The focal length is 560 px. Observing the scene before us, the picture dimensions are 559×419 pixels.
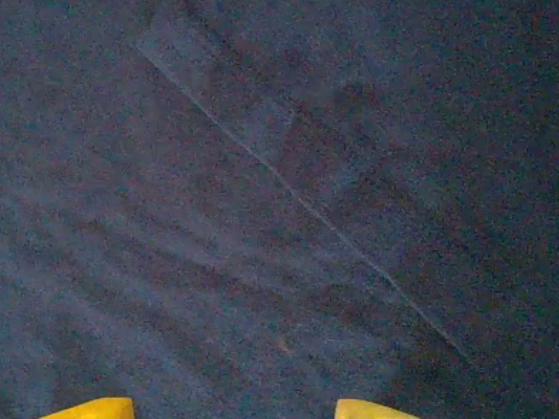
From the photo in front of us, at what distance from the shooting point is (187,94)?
0.208 meters

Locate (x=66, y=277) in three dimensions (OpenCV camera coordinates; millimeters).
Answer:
(-95, 30, 240)

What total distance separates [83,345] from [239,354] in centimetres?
7.8

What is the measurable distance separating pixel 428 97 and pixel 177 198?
98mm

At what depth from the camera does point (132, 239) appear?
0.224m

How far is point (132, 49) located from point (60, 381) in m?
0.150

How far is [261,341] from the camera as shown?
20.1cm

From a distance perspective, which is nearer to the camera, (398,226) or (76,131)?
(398,226)

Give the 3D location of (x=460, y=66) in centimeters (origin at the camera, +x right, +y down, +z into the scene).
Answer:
(5.2, -4.2, 17.0)

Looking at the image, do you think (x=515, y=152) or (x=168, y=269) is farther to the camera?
(x=168, y=269)

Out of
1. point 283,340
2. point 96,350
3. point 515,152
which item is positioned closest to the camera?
point 515,152

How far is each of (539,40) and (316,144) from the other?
0.230 ft

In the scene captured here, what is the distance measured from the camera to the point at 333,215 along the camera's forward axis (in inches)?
7.40

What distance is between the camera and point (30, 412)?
0.251 m

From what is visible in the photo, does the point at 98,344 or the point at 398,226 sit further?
the point at 98,344

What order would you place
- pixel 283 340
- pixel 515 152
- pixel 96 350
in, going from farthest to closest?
pixel 96 350
pixel 283 340
pixel 515 152

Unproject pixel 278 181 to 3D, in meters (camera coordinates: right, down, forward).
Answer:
(-0.001, -0.010, 0.196)

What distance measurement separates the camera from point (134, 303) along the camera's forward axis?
22.4 cm

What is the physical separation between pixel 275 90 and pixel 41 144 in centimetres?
11.6

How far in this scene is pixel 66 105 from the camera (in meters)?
0.236

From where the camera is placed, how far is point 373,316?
184mm

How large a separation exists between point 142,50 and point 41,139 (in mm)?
66

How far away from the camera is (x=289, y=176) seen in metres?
0.194
